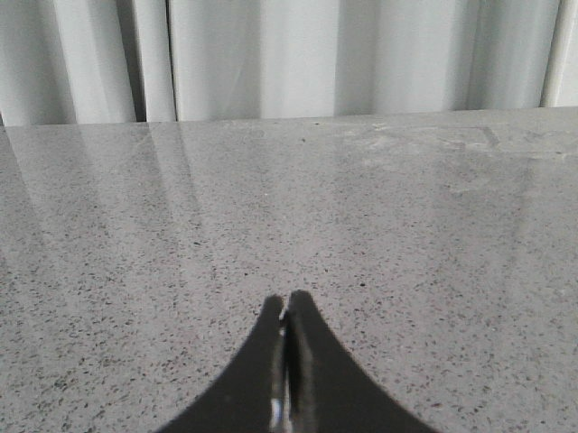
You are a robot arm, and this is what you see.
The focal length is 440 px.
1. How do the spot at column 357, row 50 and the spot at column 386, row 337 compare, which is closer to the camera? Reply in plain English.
The spot at column 386, row 337, by the look of it.
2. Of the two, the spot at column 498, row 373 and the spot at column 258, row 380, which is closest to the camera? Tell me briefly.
Looks like the spot at column 258, row 380.
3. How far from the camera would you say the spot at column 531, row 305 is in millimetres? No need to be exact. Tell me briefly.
252 mm, roughly.
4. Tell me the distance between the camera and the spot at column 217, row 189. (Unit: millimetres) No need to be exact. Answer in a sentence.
The camera is 419 mm from the spot at column 217, row 189.
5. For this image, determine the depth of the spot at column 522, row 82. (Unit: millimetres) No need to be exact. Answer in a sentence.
It's 636 mm away.
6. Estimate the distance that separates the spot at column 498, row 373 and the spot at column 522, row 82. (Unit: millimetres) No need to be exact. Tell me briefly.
550 mm
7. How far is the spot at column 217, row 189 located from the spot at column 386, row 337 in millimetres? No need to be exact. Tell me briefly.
~236 mm
